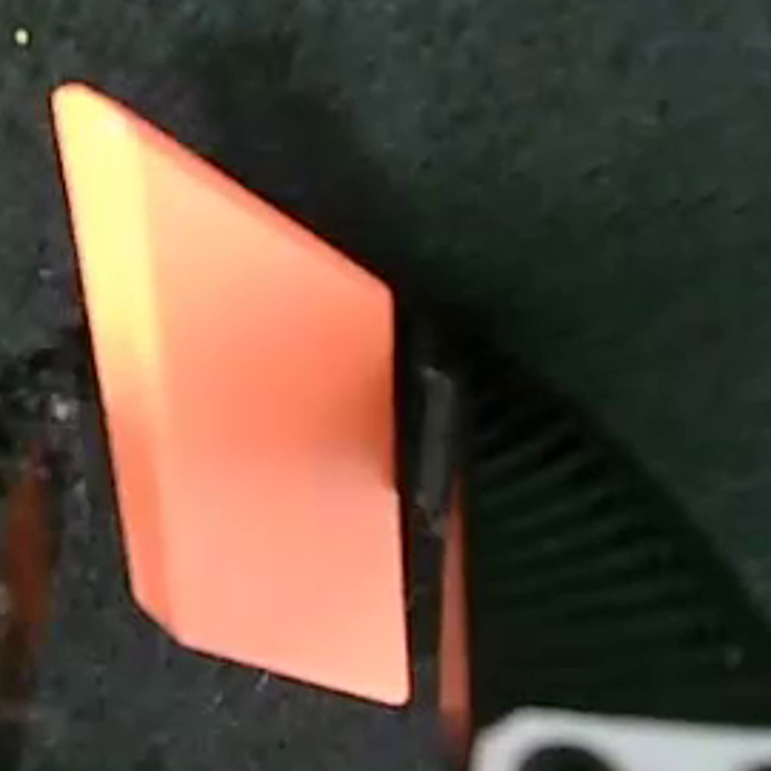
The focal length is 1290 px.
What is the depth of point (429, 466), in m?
0.116
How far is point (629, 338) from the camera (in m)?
0.120
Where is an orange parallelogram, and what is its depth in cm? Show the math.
Location: (244, 341)
Endpoints: (106, 415), (393, 367)
Size in pixels = √((393 - 106)² + (415 - 367)²) = 291 px
Actual size ≈ 2.7 cm
Distance from the camera = focal length × actual size / size in pixels = 1290 × 2.7 / 291 = 12.0 cm
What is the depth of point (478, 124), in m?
0.111
